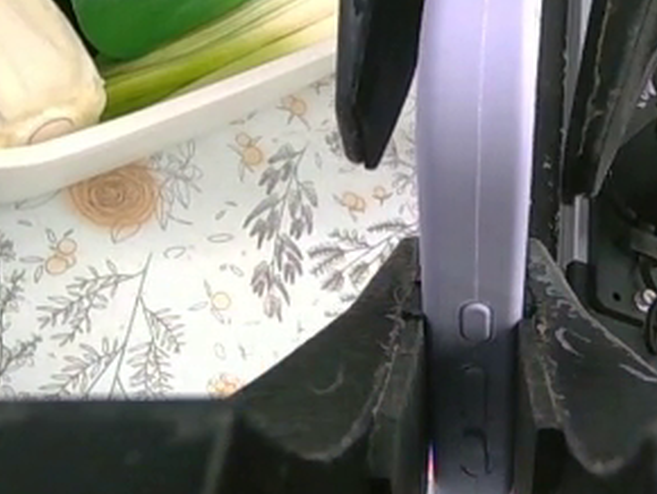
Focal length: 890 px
Please report the distance between the lens and the surface at [32, 3]. Answer in centimeters. Answer: Depth: 38.7 cm.
Which is nearest the camera out of the surface at [637, 230] and the surface at [293, 372]? Answer: The surface at [293, 372] is in front.
What is the depth value of the surface at [562, 318] in centimeters? Answer: Its depth is about 10.5 cm.
What is the distance between the camera and the surface at [519, 12] in centimeters? Answer: I'd estimate 8.9 cm.
Tell me the distance from the viewpoint to the surface at [603, 116]. Answer in centimeters. Answer: I'd estimate 11.1 cm.
i need the depth for the surface at [37, 354]
Answer in centimeters. Answer: It's roughly 41.8 cm from the lens.
